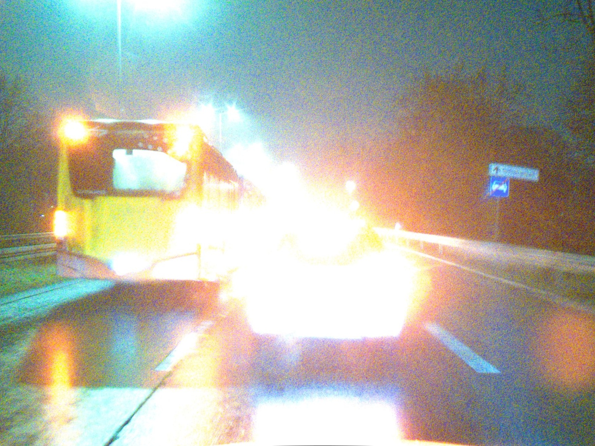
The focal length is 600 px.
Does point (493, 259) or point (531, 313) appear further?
point (493, 259)

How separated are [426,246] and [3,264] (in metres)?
22.8

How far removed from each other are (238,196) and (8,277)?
21.9 feet

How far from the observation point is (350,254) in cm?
692

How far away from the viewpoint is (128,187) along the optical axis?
10.5 meters

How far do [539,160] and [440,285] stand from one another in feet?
24.5

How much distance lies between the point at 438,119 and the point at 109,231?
81.0 ft

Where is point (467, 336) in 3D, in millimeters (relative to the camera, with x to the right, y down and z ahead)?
(2279, 1454, 7984)

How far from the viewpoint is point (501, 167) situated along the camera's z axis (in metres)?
19.3

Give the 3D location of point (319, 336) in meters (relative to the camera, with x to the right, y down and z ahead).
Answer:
(0.23, 1.13, 6.26)

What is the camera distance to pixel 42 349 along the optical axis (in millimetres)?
6975

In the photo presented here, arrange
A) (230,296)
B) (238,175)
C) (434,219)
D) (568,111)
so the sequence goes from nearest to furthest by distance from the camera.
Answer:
(230,296), (238,175), (568,111), (434,219)

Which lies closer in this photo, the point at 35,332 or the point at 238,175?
the point at 35,332

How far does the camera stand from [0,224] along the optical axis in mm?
41846

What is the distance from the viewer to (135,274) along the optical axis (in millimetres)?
10507

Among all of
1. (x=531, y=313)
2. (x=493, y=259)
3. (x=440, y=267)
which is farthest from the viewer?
(x=493, y=259)

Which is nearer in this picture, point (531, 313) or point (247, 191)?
point (531, 313)

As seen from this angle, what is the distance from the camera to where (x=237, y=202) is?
57.9 ft

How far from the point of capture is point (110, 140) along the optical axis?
1049cm

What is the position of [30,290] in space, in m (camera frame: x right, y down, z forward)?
(-5.31, 1.28, 12.15)

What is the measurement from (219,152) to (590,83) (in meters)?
17.3

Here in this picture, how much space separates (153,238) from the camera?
10505 mm

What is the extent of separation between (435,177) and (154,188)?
112 feet
